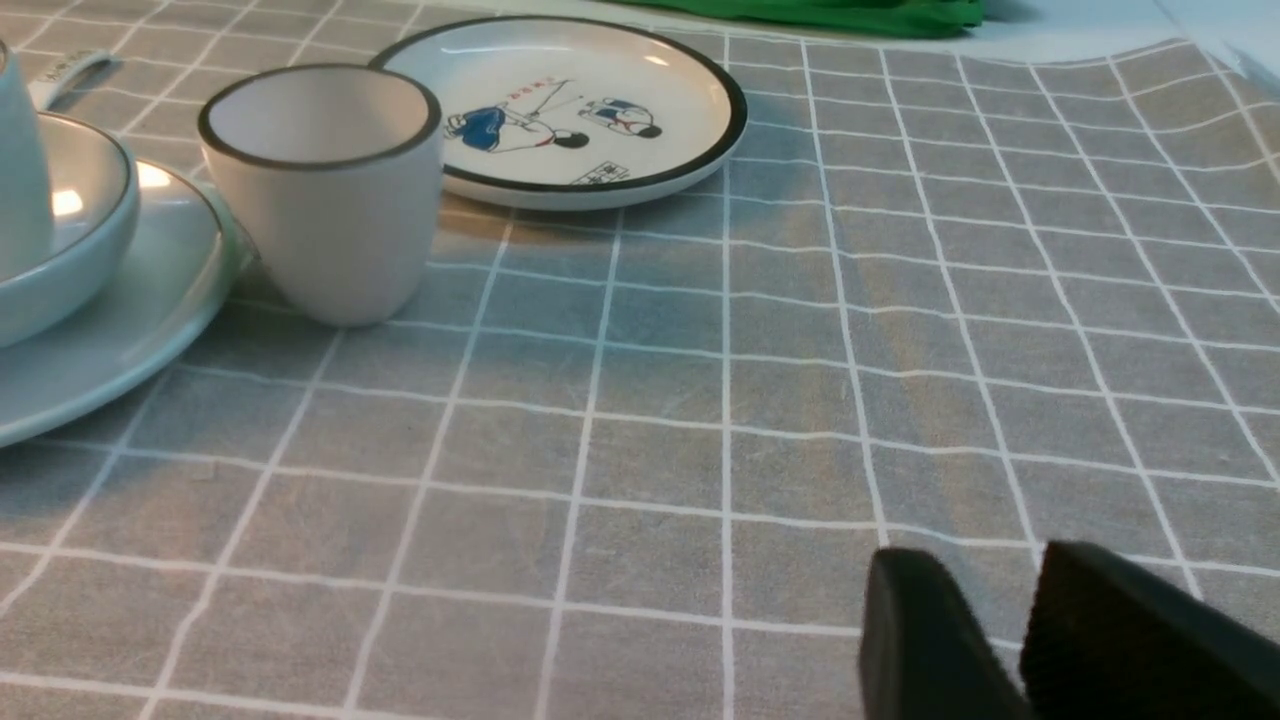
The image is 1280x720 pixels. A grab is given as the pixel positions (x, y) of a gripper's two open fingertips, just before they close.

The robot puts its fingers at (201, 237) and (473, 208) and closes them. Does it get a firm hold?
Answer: Yes

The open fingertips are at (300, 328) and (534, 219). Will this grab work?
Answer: No

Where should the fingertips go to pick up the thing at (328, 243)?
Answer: [[195, 200], [463, 175]]

